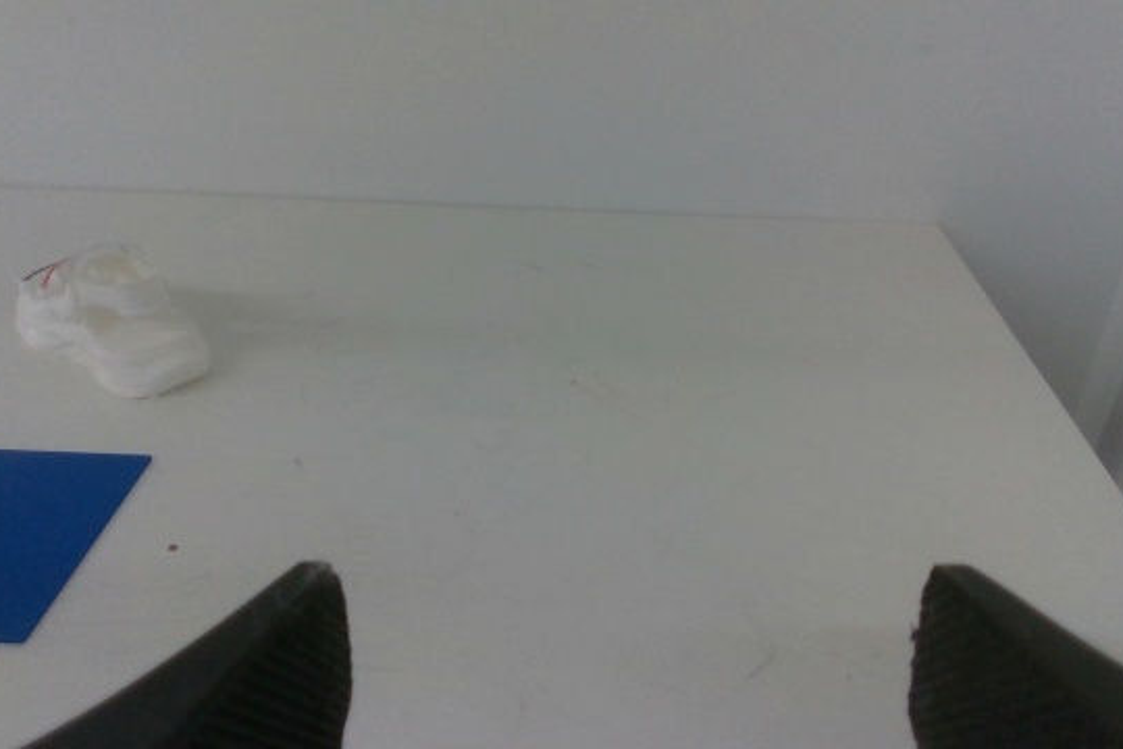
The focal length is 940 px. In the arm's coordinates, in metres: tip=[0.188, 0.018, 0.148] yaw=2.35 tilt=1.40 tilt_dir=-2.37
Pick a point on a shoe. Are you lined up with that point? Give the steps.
Shoe: at (113, 331)
Spot straight below the gripper: below the image
Error right in the image ≈ -0.222 m
Error up in the image ≈ 0.299 m
Image right, in the arm's axes = (cos(yaw), sin(yaw)) = (cos(2.35), sin(2.35)) = (-0.703, 0.711)
Image up, in the arm's axes = (-sin(yaw), cos(yaw)) = (-0.711, -0.703)
Move = error right · image right + error up · image up = -0.222 · (-0.703, 0.711) + 0.299 · (-0.711, -0.703) = (-0.057, -0.368) m
New position = tip + move = (0.188, 0.018) + (-0.057, -0.368) = (0.131, -0.350) m
Length of the move = √((-0.057)² + (-0.368)²) = 0.372 m
Lined up (within 0.02 m)? 0.372 ≥ 0.02, so no
